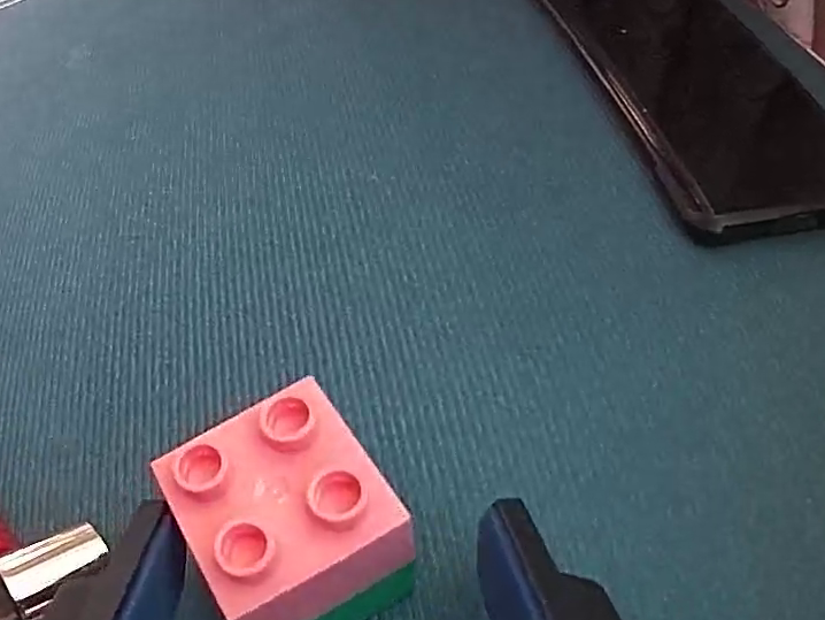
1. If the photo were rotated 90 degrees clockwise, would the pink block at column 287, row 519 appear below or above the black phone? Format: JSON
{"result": "above"}
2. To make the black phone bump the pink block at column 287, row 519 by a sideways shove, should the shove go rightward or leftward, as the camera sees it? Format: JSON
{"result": "leftward"}
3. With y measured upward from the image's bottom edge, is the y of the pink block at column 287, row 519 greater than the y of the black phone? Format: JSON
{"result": "no"}
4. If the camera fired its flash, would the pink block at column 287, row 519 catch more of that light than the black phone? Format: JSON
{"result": "yes"}
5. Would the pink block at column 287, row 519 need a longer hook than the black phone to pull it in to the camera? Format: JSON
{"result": "no"}
